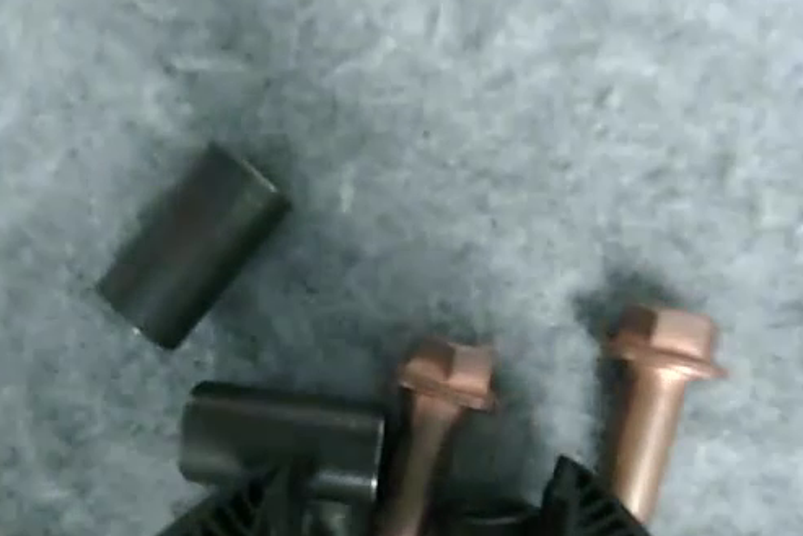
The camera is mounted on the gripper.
**Question:** How much does the dark cylindrical metal sleeve at pixel (217, 215) measure along its longest side?
1. 1.7 cm 2. 3.2 cm
**Answer:** 2

**Question:** The dark cylindrical metal sleeve at pixel (217, 215) — how wide is it in reality?
1. 1.7 cm 2. 3.4 cm
**Answer:** 1

**Question:** What depth does the camera see the copper-coloured flanged metal bolt at pixel (665, 346) at?
1. 3.9 cm 2. 11.3 cm 3. 5.5 cm 4. 7.9 cm
**Answer:** 2

**Question:** The dark cylindrical metal sleeve at pixel (217, 215) — depth?
1. 21.8 cm 2. 11.8 cm
**Answer:** 2

**Question:** In three-dimensional space, how far apart are the dark cylindrical metal sleeve at pixel (217, 215) and the copper-coloured flanged metal bolt at pixel (665, 346)?
1. 7.3 cm 2. 16.0 cm
**Answer:** 1

